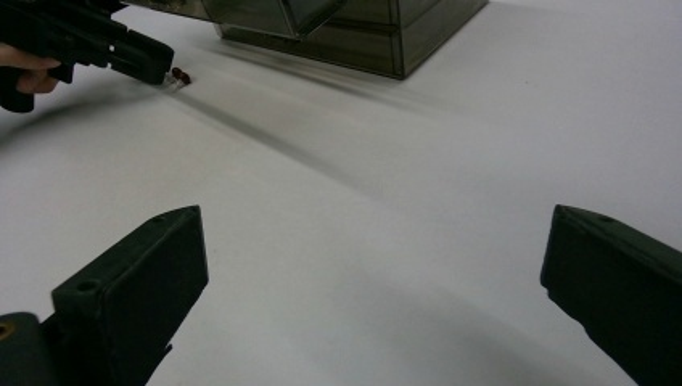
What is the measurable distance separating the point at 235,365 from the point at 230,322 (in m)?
0.019

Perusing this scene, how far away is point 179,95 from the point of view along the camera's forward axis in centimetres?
30.3

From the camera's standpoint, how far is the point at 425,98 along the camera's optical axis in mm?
226

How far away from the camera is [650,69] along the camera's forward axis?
20.1 centimetres

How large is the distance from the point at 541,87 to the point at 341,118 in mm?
123

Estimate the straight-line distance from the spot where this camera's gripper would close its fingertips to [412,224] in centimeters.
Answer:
5.7

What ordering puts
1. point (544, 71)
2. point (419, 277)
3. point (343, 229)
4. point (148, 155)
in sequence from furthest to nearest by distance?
point (148, 155)
point (544, 71)
point (343, 229)
point (419, 277)

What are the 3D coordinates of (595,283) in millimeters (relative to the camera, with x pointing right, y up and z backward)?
(49, -18, -67)

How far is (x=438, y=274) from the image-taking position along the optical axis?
0.470ft

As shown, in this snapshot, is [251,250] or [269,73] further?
[269,73]

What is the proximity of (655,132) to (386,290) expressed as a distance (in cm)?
15.4

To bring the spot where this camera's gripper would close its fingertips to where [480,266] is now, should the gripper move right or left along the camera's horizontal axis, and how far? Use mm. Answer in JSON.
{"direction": "right", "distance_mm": 48}

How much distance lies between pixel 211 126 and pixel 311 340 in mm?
182

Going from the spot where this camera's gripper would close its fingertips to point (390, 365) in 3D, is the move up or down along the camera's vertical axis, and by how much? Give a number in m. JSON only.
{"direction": "down", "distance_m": 0.055}

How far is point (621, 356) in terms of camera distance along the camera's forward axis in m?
0.064

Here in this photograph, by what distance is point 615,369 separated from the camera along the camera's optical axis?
0.360 feet

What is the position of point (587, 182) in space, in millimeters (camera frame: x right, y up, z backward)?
(113, 5, -158)

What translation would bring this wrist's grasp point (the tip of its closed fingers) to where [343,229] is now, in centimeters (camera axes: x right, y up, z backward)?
(-0.7, -1.1, -5.7)

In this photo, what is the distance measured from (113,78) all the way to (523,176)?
0.397 meters

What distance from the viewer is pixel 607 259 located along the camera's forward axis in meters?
0.064

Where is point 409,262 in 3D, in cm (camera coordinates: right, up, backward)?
(2.9, -3.0, -14.9)

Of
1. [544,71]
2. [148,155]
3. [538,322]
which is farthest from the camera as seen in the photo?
[148,155]

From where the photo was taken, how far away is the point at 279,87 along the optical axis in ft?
0.904

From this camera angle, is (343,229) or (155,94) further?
(155,94)

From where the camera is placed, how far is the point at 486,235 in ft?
0.494

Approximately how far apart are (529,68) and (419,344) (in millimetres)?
194

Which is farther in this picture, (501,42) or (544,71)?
(501,42)
